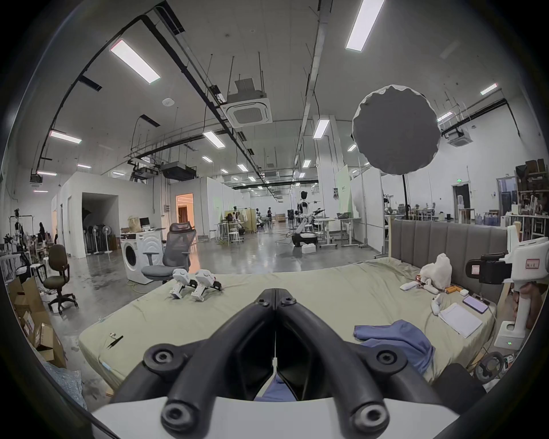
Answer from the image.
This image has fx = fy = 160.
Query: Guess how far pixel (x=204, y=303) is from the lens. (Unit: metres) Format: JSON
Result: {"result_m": 0.81}
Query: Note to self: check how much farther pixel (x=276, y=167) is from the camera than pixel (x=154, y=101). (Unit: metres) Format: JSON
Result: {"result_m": 4.92}
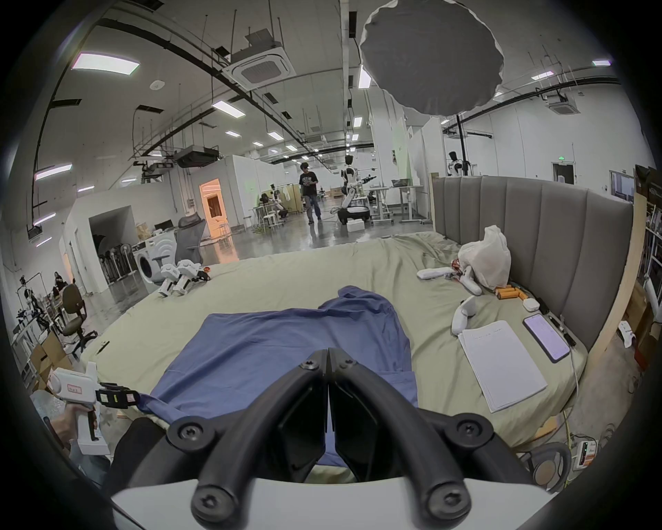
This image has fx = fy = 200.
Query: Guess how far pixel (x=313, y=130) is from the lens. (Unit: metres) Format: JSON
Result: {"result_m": 6.87}
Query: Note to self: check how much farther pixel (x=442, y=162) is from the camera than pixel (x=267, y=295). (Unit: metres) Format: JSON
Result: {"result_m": 1.44}
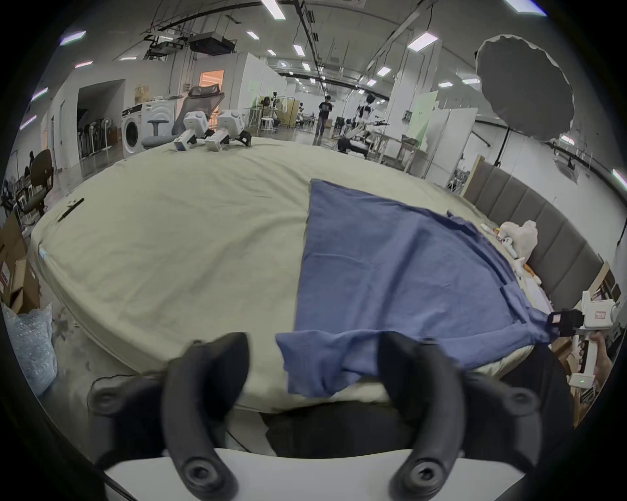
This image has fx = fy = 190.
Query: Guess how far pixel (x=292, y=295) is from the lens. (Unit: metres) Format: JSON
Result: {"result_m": 0.18}
